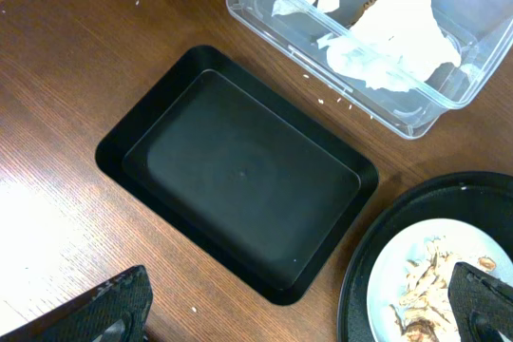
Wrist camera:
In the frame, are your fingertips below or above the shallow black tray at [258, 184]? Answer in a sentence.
The fingertips appear below the shallow black tray at [258, 184] in the frame.
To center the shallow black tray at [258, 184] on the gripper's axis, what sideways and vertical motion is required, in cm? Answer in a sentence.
The in-plane displacement from the gripper axis to the shallow black tray at [258, 184] amounts to 5.3 centimeters to the left and 10.7 centimeters down.
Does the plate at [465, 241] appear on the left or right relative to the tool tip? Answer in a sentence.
The lateral correction needed for the plate at [465, 241] is to the right.
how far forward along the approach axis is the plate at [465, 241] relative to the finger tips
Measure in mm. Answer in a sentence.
Projected onto the approach axis, the distance from the fingertips to the plate at [465, 241] comes to 227 millimeters.
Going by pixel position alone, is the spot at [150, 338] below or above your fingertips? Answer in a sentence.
In the image, the spot at [150, 338] is below the fingertips.
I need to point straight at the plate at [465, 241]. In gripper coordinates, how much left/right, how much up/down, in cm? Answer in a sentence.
In the tool frame, pointing the fingers straight at the plate at [465, 241] calls for a shift of 19.8 centimeters to the right and 16.8 centimeters down.
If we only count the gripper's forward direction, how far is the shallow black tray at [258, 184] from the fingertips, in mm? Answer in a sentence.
The approach-axis offset between the TCP and the shallow black tray at [258, 184] is 258 millimeters.
